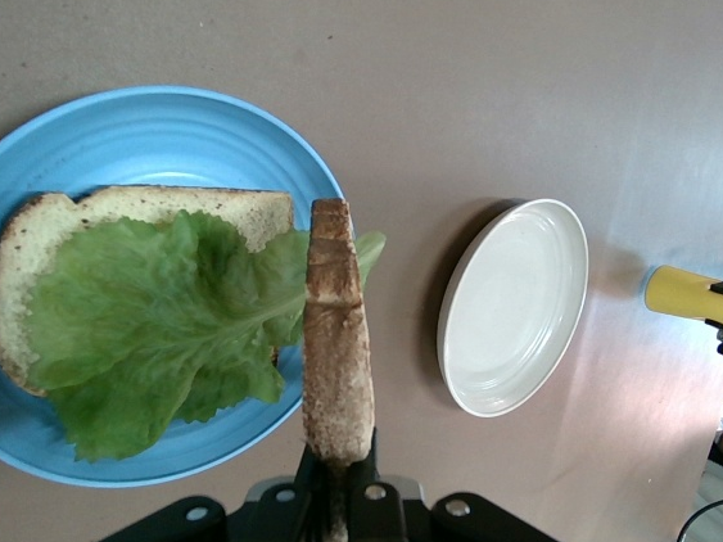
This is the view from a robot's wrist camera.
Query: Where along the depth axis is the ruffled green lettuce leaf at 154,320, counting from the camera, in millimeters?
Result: roughly 222 mm
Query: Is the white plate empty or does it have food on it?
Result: Empty
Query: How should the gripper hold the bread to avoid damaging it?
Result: Grip it gently so the soft slice isn't crushed or torn.
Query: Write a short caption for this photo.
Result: Robot gripper assembling a lettuce sandwich
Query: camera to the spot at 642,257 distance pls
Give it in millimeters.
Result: roughly 620 mm
